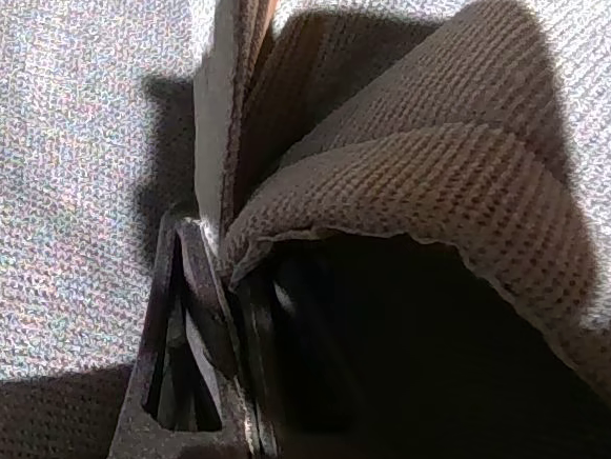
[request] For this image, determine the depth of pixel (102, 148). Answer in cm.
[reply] 10.9
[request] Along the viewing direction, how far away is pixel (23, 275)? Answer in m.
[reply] 0.096
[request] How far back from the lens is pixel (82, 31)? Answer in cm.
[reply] 11.4
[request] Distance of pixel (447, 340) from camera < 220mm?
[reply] yes
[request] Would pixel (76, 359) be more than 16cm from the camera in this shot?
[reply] no
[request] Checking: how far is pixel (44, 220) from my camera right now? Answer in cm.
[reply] 10.0
